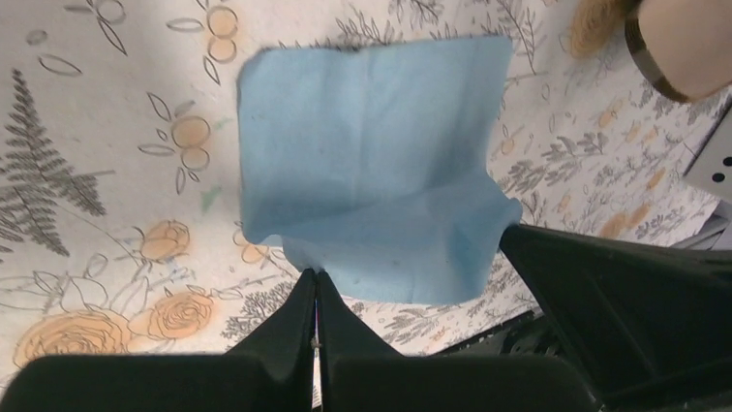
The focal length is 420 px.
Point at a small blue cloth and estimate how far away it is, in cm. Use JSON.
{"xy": [371, 194], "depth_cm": 19.7}
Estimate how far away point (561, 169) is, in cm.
27.1
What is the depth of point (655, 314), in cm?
16.2
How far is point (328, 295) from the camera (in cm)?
11.7
